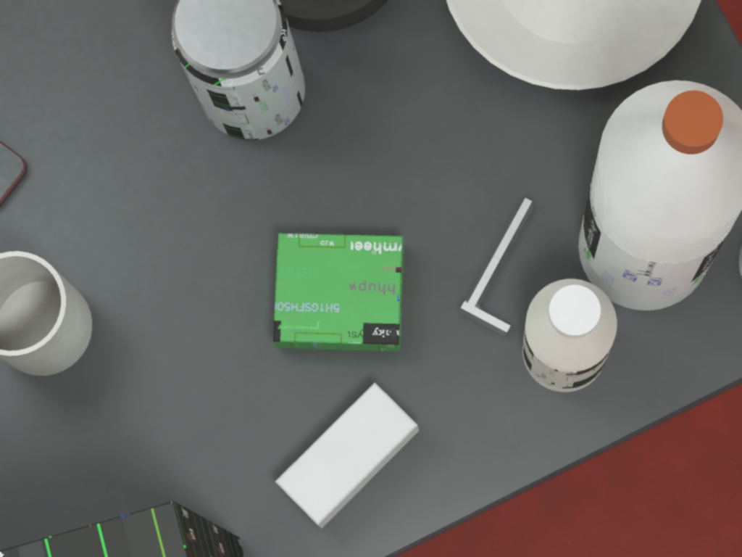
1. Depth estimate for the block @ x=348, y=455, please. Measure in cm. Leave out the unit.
127
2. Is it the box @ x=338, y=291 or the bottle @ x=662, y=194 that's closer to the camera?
bottle
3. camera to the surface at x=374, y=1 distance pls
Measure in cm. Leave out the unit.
134
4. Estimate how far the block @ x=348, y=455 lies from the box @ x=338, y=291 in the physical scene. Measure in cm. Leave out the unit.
11
